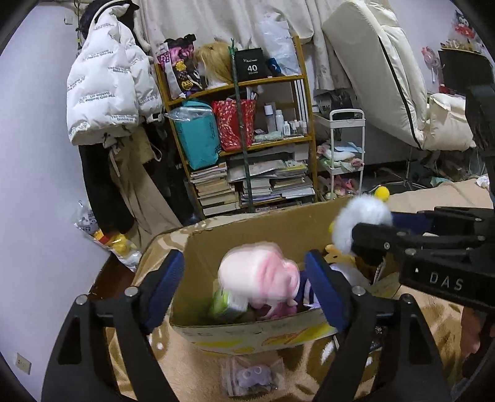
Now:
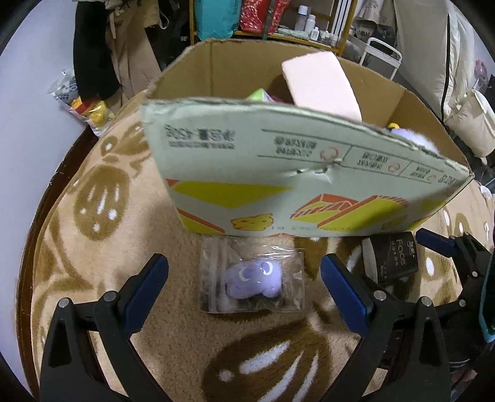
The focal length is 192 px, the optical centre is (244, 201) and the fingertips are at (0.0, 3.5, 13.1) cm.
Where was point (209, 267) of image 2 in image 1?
[225, 373]
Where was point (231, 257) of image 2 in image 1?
[237, 367]
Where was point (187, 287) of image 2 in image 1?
[215, 385]
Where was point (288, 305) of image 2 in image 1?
[277, 387]
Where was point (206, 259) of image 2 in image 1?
[223, 370]
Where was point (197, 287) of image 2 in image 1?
[220, 384]
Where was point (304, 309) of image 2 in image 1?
[288, 388]
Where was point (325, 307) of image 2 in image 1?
[306, 385]
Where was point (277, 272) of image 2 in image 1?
[265, 371]
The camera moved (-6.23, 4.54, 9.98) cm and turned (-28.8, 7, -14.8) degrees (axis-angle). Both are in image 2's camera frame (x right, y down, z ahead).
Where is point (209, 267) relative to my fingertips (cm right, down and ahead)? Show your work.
In image 1: (225, 373)
Lens distortion: too large to triangulate
Depth ≈ 13.6 cm
Right of the camera ≈ -2.7 cm
Down from the camera ≈ 4.9 cm
From the fingertips = (right, down, depth) − fingertips = (-2.7, 4.9, 13.6) − (0.0, 3.5, 13.1) = (-2.7, 1.4, 0.5) cm
If I closed now, would that point be between the fingertips? maybe
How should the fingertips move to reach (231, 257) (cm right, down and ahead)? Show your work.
In image 1: (237, 367)
Lens distortion: too large to triangulate
Depth ≈ 14.0 cm
Right of the camera = (x − centre x) × depth / focal length = (231 − 244) × 14.0 / 192 = -0.9 cm
Down from the camera = (y − centre y) × depth / focal length = (257 − 201) × 14.0 / 192 = 4.1 cm
From the fingertips = (right, down, depth) − fingertips = (-0.9, 4.1, 14.0) − (0.0, 3.5, 13.1) = (-0.9, 0.6, 0.9) cm
If I closed now, would that point be between the fingertips? maybe
